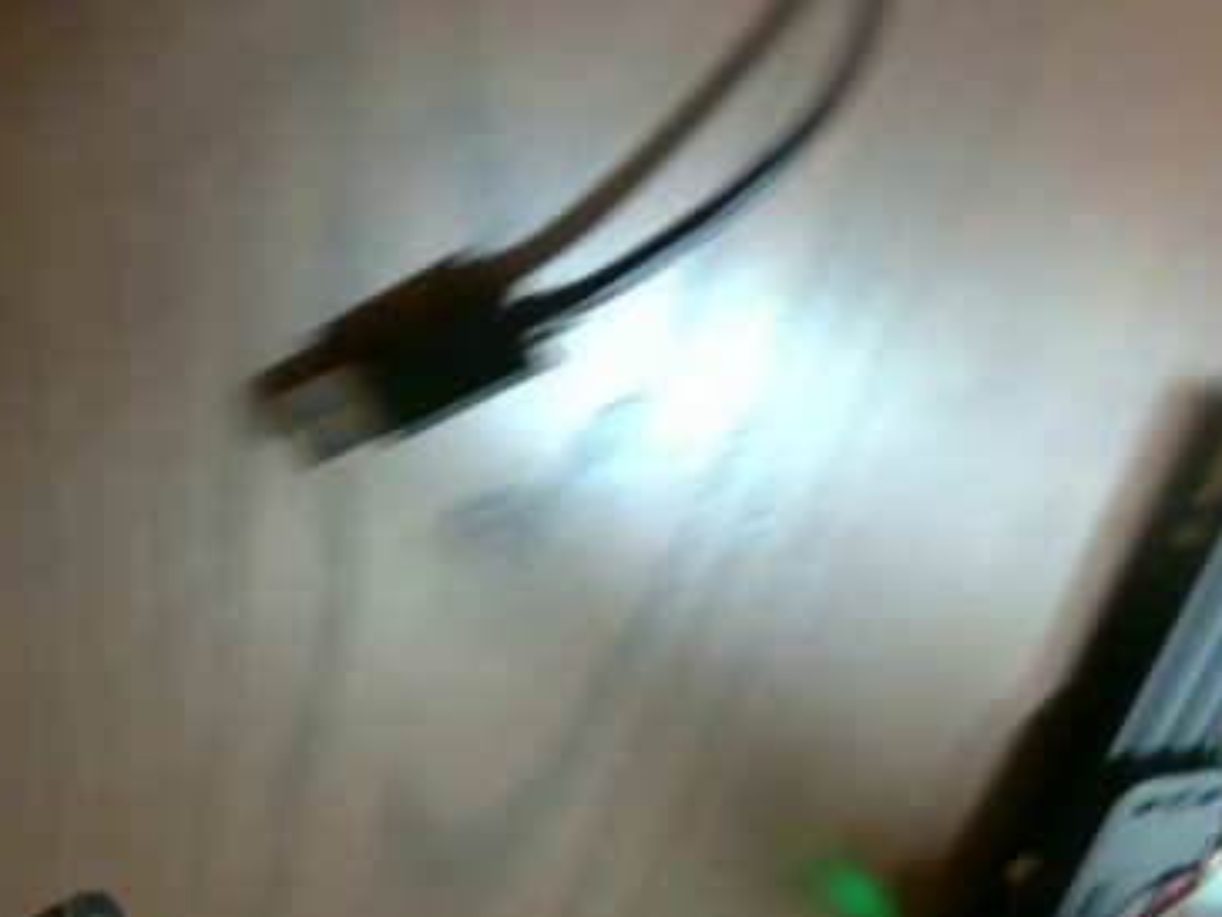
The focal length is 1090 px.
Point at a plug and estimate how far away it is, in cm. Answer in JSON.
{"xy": [424, 351], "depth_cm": 16.6}
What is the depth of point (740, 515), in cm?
21.6
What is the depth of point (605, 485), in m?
0.196
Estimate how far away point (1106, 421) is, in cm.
26.2
